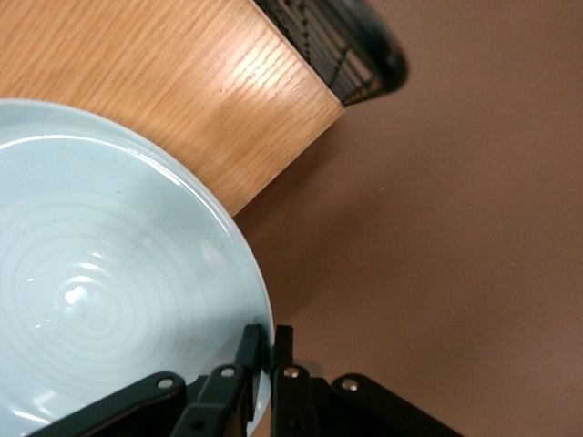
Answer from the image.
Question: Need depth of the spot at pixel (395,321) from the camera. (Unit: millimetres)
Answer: 339 mm

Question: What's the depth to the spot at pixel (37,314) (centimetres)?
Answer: 16.7 cm

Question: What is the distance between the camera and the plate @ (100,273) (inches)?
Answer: 6.4 in

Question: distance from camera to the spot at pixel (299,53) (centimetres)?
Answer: 13.4 cm

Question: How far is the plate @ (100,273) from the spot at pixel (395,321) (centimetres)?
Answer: 26.8 cm

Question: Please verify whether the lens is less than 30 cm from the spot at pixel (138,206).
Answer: yep

